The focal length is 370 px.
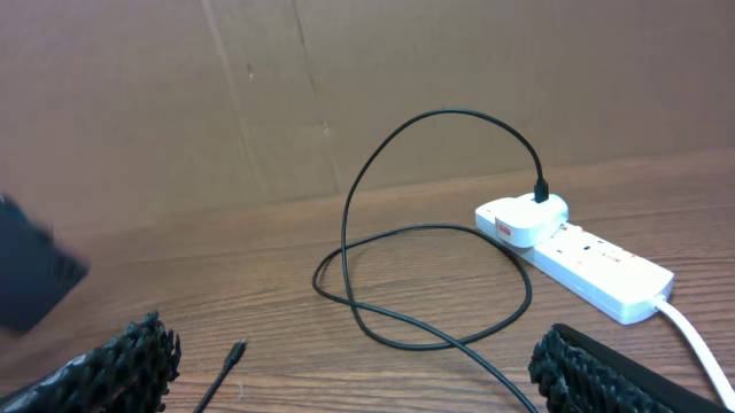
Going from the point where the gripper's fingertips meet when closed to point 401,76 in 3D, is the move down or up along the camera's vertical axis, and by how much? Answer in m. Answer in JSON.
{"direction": "up", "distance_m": 0.231}

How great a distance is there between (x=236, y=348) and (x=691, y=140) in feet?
2.232

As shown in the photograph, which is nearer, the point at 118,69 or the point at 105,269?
the point at 105,269

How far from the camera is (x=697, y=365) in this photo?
25.9 centimetres

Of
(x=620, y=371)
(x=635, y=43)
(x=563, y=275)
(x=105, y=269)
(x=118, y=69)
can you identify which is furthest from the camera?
(x=118, y=69)

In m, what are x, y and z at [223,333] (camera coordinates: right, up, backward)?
(-0.147, -0.135, -0.389)

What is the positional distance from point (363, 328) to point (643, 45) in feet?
1.748

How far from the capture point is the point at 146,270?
549 millimetres

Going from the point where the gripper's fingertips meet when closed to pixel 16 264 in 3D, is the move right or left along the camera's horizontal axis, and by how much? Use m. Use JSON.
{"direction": "left", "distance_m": 0.272}

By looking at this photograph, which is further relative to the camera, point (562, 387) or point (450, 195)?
point (450, 195)

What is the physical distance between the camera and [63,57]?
2.075ft

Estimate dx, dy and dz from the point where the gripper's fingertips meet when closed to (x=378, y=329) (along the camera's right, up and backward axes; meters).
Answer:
(0.014, -0.083, -0.256)

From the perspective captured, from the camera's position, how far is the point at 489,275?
38.7 cm

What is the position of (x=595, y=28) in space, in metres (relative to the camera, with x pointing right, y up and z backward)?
(0.316, 0.242, -0.505)

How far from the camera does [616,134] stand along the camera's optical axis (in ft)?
1.836

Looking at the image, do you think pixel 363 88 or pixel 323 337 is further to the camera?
pixel 363 88

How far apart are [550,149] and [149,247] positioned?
669mm

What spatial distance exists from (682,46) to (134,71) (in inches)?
32.62

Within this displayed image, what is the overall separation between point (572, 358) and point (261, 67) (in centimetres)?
60.7

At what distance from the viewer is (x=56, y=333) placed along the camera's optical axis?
1.471 feet

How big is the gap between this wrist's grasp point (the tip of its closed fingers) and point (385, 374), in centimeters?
23.6

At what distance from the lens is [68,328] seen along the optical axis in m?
0.451

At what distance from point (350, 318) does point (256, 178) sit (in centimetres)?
39.0

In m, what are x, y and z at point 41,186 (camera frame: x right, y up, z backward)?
(-0.659, 0.037, -0.754)

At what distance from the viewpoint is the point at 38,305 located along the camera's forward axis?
1.015ft

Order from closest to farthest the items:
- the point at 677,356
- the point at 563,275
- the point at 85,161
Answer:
the point at 677,356
the point at 563,275
the point at 85,161

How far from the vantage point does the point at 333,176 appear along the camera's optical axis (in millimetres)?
653
